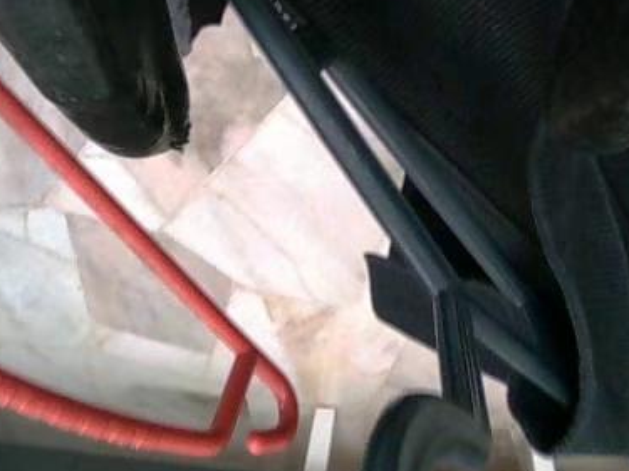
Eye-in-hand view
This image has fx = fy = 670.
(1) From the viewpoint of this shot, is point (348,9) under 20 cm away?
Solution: yes
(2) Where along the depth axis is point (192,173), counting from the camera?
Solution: Approximately 102.5 cm.
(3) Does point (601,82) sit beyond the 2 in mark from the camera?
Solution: yes
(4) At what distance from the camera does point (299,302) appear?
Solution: It's 115.5 cm away.
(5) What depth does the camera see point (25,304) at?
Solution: Around 124.5 cm.
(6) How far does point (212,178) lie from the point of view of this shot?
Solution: Roughly 102.5 cm from the viewpoint.
